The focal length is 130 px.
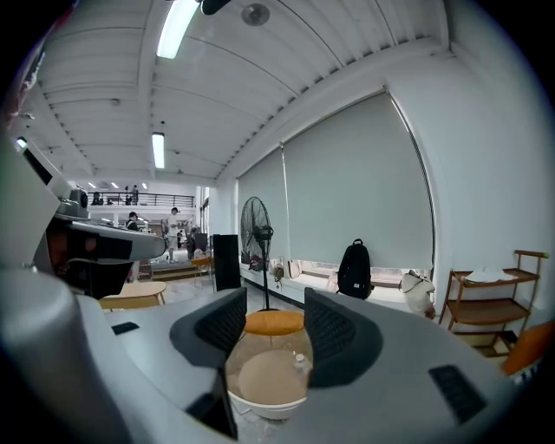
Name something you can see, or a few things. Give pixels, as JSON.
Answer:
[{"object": "container", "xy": [300, 362]}]

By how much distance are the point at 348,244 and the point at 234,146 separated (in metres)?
2.63

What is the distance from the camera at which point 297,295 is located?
4.968 ft

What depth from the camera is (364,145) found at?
1.09 m

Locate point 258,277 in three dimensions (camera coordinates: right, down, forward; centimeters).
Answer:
(-33.5, 92.0, 212.5)

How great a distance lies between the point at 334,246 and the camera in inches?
54.15

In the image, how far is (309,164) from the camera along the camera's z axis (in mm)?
1610

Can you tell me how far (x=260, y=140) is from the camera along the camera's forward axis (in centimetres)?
202.1

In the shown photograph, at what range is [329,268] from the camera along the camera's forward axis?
1.64 m

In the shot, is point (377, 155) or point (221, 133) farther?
point (221, 133)

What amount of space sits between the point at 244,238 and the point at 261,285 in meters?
1.06

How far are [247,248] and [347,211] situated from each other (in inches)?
47.72

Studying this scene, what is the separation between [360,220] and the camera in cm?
117.0

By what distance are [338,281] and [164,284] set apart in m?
1.93

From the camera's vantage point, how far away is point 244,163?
2.56 meters

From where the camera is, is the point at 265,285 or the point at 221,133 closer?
the point at 265,285

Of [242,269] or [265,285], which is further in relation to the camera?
[242,269]

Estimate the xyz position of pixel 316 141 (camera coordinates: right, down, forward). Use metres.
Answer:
(0.496, -1.077, 1.519)
